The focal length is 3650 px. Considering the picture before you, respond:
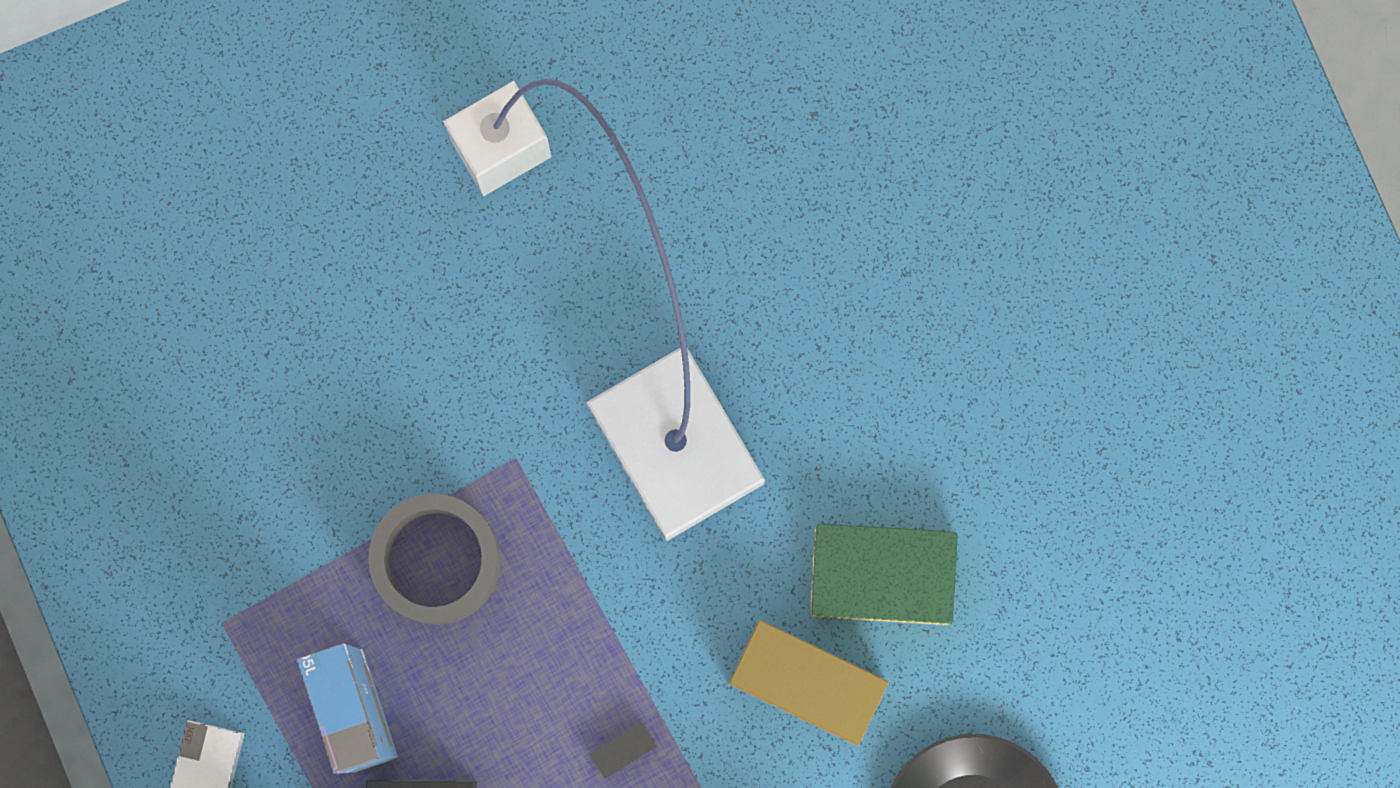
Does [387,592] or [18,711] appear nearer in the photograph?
[387,592]

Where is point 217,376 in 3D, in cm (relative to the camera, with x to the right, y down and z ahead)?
(-38.3, -1.4, 289.8)

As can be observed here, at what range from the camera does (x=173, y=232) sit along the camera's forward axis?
9.543ft

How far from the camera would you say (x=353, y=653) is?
2772mm

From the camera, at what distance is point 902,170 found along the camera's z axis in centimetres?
291.6

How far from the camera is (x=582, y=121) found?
2.919 metres

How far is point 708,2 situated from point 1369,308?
58.1 centimetres

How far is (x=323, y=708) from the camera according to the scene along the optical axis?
2.696m

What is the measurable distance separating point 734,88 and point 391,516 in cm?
44.0

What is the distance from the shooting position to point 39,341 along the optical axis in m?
2.900

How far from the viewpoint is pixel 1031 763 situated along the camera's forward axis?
9.350ft

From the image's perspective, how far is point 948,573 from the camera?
112.28 inches

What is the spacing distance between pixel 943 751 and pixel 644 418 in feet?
1.148

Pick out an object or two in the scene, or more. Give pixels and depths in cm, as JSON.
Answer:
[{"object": "sponge", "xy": [884, 574], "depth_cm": 285.2}, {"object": "box", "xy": [347, 708], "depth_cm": 269.6}]

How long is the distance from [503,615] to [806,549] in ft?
0.803

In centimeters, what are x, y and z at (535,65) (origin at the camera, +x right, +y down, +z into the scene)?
(-13.2, -26.3, 292.3)

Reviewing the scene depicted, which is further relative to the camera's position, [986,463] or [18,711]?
[18,711]
